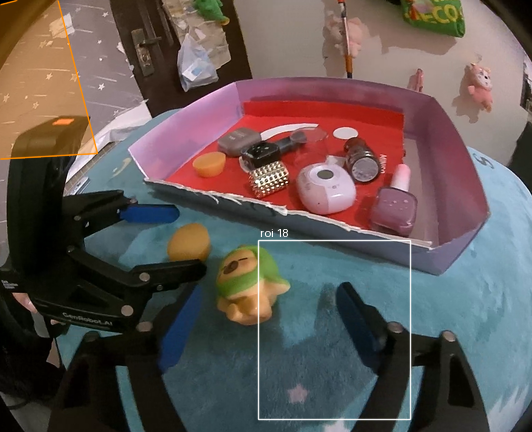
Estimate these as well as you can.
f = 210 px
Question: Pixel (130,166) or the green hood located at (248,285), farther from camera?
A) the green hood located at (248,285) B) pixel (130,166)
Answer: B

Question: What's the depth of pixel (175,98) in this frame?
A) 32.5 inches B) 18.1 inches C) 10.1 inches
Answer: A

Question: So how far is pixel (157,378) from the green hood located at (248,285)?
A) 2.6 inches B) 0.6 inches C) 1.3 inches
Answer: A

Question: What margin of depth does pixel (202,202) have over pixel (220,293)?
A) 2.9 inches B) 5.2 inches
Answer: A

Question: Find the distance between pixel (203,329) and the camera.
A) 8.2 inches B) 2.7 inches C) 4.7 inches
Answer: C

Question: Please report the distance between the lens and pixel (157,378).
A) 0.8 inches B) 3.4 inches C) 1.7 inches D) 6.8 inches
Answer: C

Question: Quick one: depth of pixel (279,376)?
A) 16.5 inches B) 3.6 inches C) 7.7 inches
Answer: B

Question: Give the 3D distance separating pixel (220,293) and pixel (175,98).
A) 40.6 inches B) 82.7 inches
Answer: A

